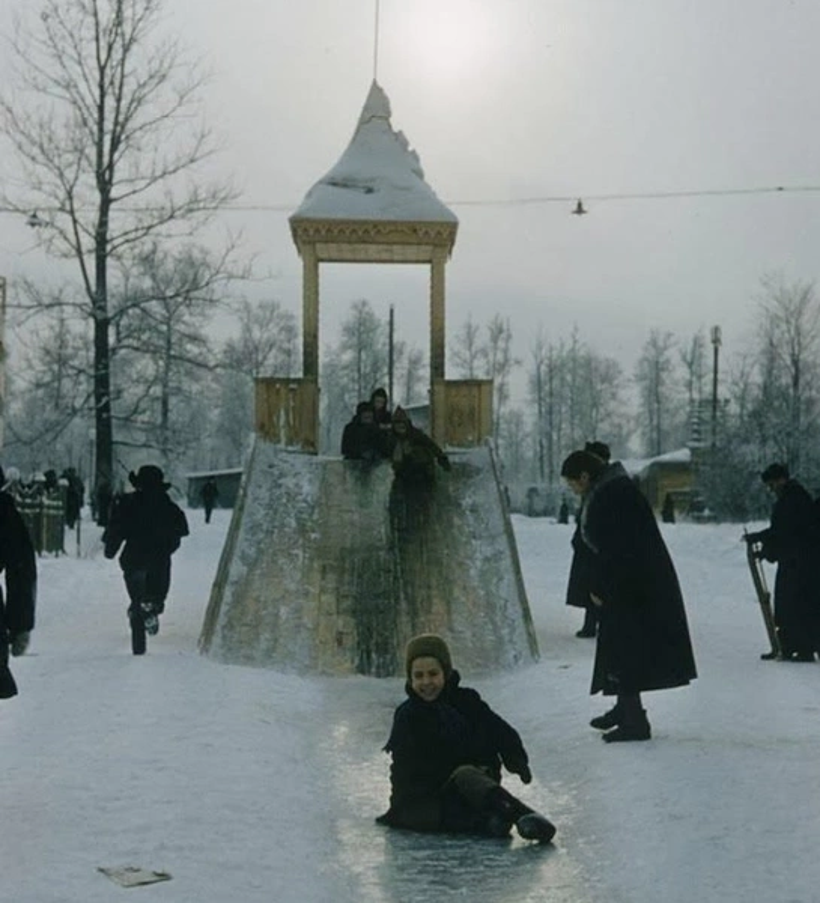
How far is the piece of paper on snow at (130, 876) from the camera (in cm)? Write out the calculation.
Edge pixels: (101, 875), (171, 875)
Physical size ~ 27.0 cm
Apparent size = 171 - 101 = 70 px
Focal length ~ 1300 px
Depth = focal length * physical size / apparent size = 1300 * 27.0 / 70 = 501.4 cm
